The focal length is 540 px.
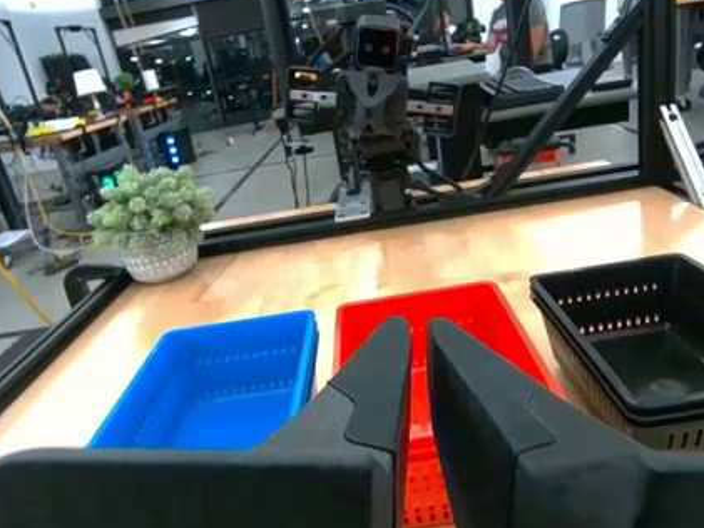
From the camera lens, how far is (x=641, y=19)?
653mm

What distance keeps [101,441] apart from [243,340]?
0.388 feet

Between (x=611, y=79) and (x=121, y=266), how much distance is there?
0.991 meters

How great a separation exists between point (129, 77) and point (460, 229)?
4.420 metres

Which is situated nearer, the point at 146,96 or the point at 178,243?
the point at 178,243

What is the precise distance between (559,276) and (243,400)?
0.247 m

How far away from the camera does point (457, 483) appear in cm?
8.2

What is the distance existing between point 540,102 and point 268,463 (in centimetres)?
117.9

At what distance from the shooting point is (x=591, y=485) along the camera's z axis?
0.042 m

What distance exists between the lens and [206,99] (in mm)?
4556

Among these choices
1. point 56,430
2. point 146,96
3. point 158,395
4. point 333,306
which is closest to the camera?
point 158,395

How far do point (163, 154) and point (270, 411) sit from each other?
464.4 centimetres

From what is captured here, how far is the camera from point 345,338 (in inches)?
14.09

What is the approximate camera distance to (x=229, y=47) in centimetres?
438.9

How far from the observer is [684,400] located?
246mm

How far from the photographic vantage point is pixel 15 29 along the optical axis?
13.920 ft

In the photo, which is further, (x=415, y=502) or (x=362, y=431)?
(x=415, y=502)

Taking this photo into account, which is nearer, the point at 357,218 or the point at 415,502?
the point at 415,502

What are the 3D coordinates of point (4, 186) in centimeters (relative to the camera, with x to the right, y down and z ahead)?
(-266.6, -59.7, 416.6)

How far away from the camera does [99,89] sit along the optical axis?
14.135 ft

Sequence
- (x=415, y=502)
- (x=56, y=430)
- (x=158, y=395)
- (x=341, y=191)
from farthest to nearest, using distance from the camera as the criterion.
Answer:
(x=341, y=191)
(x=56, y=430)
(x=158, y=395)
(x=415, y=502)

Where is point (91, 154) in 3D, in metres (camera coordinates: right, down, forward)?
(-2.354, -0.990, 4.899)

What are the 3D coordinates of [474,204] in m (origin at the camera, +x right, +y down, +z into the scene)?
(0.168, -0.082, 0.743)
